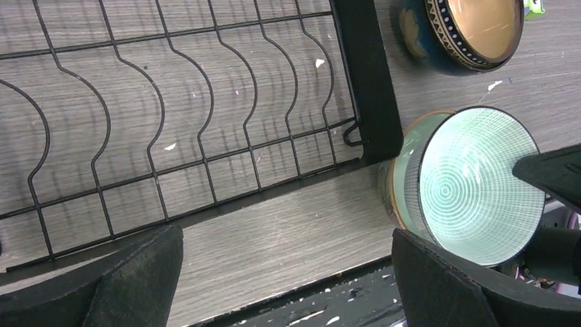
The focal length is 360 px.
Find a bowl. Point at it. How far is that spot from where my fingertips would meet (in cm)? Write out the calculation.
Where the fingertips would meet: at (286, 238), depth ≈ 14.9 cm
Bowl: at (457, 200), depth ≈ 27.7 cm
Forward = object depth − fingertip depth = 27.7 − 14.9 = 12.8 cm
Right of the fingertips ≈ 13.2 cm
Down from the fingertips ≈ -1.5 cm
Straight-line distance = √(forward² + right² + down²) = √(12.8² + 13.2² + (-1.5)²) = 18.4 cm
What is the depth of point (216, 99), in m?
0.279
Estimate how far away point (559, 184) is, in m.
0.244
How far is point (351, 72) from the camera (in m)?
0.299
